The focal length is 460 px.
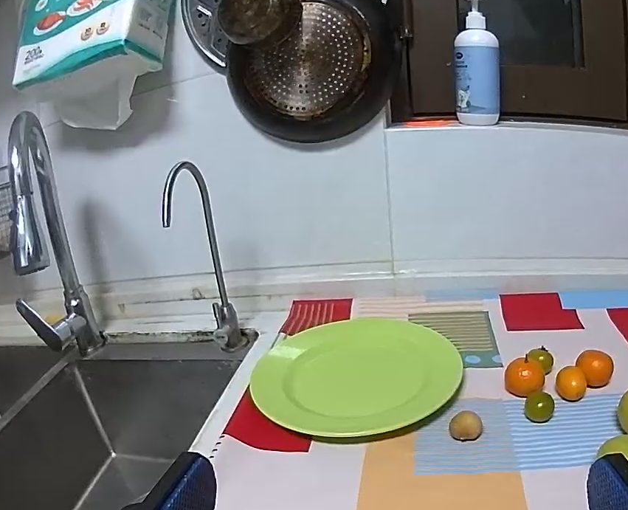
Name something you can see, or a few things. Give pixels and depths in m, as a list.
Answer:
- sink [38,417]: 0.569 m
- empty green plate [357,378]: 0.468 m
- patchwork cloth [444,505]: 0.286 m

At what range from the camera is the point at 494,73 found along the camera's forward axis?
0.546 metres

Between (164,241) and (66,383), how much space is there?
0.923 feet

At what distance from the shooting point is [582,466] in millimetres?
291

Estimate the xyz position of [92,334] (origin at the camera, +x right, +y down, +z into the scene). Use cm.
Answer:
(-37.4, 11.6, 68.6)

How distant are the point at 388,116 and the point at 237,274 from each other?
1.062 ft

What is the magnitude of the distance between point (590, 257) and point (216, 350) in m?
0.561

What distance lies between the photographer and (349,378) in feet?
1.541

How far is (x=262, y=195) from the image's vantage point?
65.7 centimetres

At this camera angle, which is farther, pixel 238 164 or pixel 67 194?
pixel 67 194

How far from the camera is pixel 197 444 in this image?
0.396m

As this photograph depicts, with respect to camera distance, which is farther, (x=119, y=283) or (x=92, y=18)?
(x=119, y=283)

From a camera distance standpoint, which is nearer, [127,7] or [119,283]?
[127,7]

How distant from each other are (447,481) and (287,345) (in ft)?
0.877

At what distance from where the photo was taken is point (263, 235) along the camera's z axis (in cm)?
67.6

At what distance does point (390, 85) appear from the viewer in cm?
55.9

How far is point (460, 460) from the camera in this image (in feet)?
1.082

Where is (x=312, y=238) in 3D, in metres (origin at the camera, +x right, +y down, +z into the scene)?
(-0.002, -0.024, 0.661)
